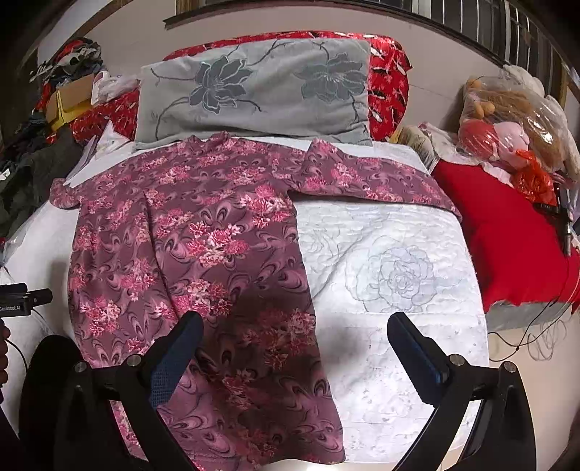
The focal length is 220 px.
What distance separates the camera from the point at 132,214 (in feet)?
0.85

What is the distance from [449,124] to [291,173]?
2.841 feet

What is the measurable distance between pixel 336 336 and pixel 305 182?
209mm

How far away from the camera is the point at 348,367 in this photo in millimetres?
179

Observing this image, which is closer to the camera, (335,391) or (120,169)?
(335,391)

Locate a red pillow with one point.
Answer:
(508, 236)

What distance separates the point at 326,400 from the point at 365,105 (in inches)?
22.09

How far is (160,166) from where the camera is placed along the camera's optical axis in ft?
1.21

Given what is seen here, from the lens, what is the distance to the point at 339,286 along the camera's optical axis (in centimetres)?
22.1

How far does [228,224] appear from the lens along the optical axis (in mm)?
271

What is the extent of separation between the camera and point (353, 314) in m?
0.20

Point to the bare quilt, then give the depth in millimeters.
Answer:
[395, 275], 231 millimeters

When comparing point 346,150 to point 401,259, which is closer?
point 401,259

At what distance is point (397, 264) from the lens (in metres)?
0.24

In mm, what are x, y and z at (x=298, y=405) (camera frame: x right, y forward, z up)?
(4, 163, -141)

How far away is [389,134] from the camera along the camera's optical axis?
0.54 metres

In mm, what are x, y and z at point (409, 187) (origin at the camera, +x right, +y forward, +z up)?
(197, 334, 103)

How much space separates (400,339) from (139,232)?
0.969 ft

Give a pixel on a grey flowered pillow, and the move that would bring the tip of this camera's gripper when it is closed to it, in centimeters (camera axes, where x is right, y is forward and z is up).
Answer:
[261,93], offset (-7.4, 28.3, 38.4)

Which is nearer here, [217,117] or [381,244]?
[381,244]
